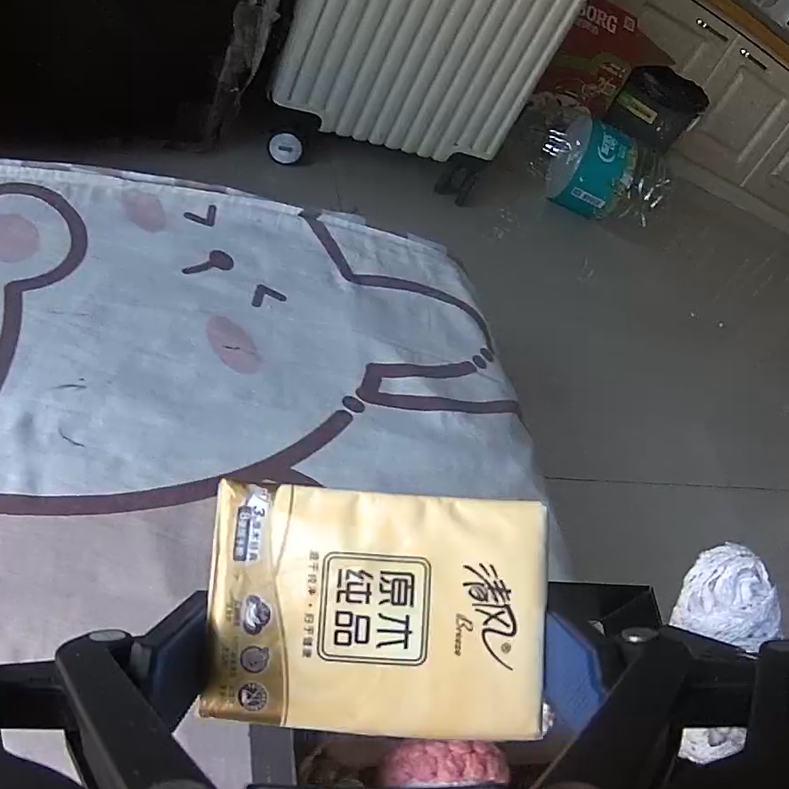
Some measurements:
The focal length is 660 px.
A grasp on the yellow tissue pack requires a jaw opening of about 0.068 metres.
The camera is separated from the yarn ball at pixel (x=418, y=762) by 0.250 metres.
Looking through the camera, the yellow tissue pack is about 0.130 metres away.
